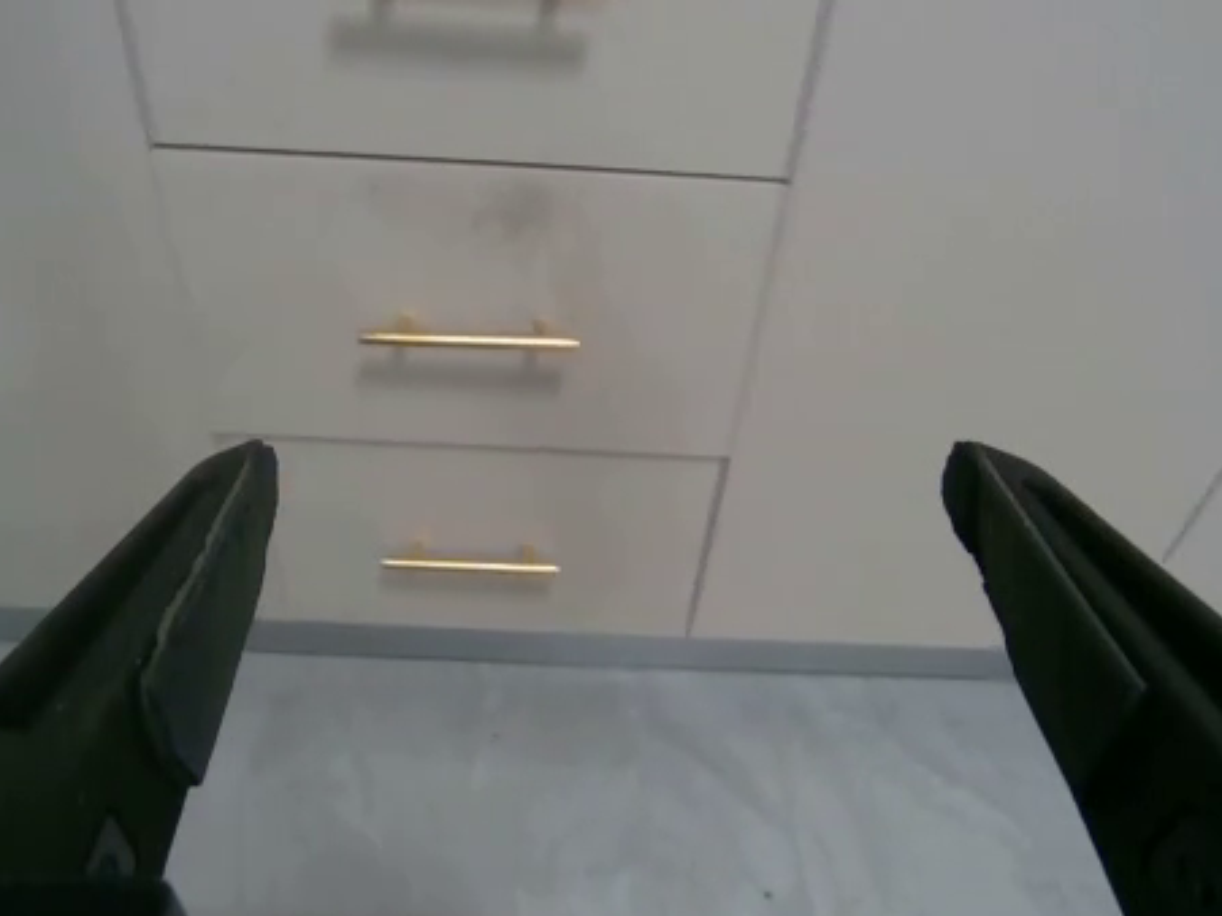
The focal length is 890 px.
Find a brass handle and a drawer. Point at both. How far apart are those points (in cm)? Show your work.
Brass handle: at (426, 565), depth ≈ 72.9 cm
Drawer: at (329, 245), depth ≈ 57.7 cm
Difference across the image ≈ 22.6 cm
Depth difference = 72.9 - 57.7 = 15.2 cm
Distance = √(difference across the image² + depth difference²) = √(22.6² + 15.2²) = 27.2 cm
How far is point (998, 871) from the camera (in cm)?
76.0
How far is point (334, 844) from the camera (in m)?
0.74
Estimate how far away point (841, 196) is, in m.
0.55
